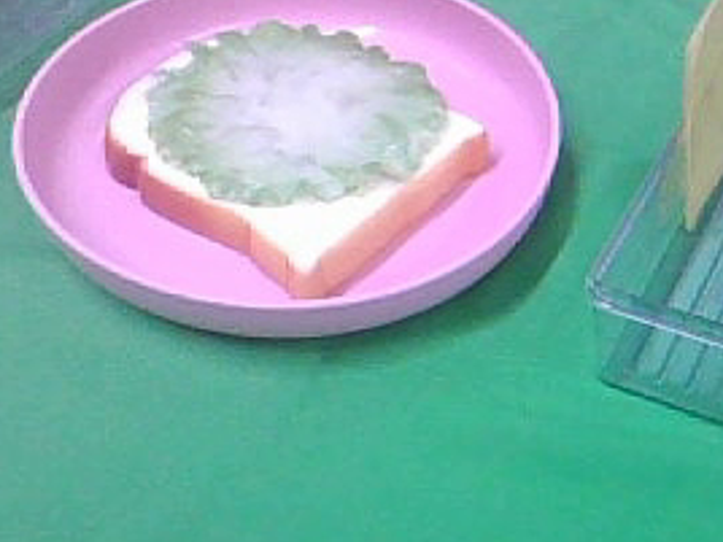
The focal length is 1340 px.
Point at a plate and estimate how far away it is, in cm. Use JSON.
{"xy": [149, 260], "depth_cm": 49.7}
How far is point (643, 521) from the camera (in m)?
0.437
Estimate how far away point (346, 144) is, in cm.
51.4
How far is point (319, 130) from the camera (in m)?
0.518
